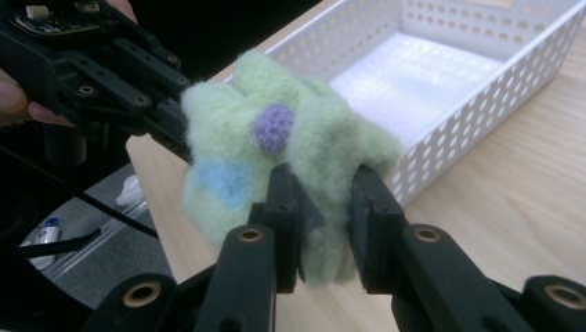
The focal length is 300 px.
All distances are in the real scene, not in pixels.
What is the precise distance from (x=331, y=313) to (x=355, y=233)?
166 millimetres

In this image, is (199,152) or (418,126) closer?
(199,152)

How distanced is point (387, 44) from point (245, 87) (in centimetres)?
34.0

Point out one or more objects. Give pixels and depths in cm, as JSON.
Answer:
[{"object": "small purple knob", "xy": [272, 127], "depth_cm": 9.8}]

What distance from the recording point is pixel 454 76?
0.32m

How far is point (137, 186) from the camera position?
1.44 m

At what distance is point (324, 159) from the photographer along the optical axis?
0.299ft

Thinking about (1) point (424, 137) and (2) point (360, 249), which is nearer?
(2) point (360, 249)

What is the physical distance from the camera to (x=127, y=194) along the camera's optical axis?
1.45m

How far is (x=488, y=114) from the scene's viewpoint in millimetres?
231

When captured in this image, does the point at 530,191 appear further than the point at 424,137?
Yes

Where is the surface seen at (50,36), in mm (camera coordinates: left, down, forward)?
(117, -62, 144)

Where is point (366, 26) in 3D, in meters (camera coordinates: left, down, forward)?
(-0.093, -0.173, 0.373)

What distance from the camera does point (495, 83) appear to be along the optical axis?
0.21 meters

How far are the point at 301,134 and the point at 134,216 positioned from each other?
4.770ft

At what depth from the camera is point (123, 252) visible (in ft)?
4.11

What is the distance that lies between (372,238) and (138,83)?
0.568 ft

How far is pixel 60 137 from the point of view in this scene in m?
0.20
